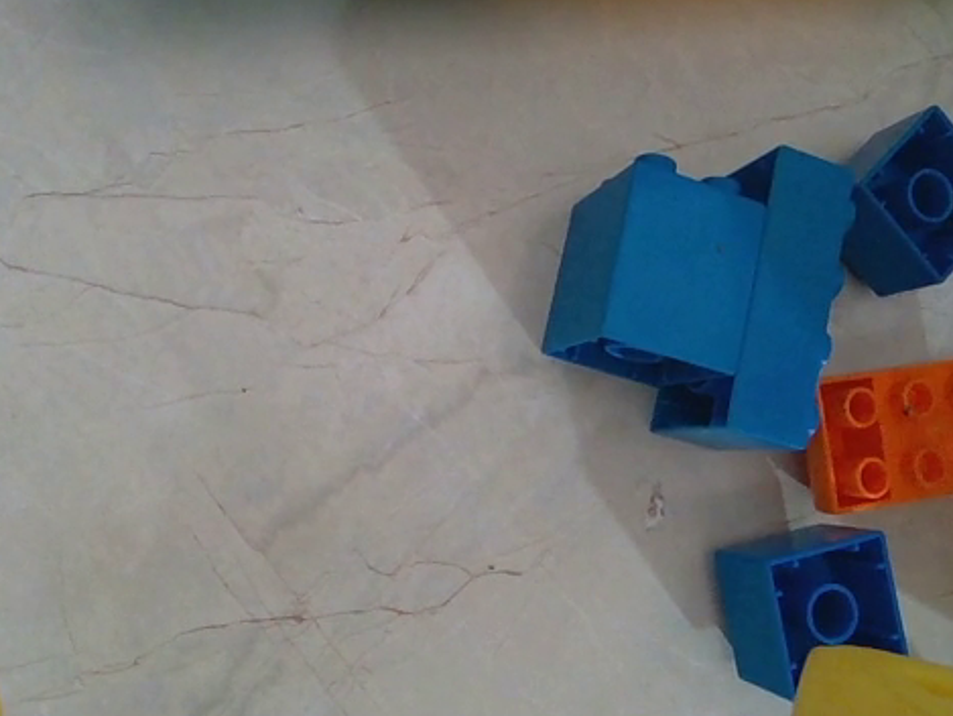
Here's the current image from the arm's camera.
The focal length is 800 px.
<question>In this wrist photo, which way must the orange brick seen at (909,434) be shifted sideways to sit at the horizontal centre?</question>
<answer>left</answer>
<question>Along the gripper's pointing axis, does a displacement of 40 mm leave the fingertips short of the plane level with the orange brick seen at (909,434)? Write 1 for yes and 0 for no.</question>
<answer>1</answer>
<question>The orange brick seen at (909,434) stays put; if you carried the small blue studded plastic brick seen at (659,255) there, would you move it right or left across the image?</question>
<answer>right</answer>
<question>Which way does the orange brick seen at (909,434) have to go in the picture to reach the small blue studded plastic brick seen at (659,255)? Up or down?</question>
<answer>up</answer>
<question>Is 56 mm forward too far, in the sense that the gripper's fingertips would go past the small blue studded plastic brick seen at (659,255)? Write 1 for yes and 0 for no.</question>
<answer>0</answer>
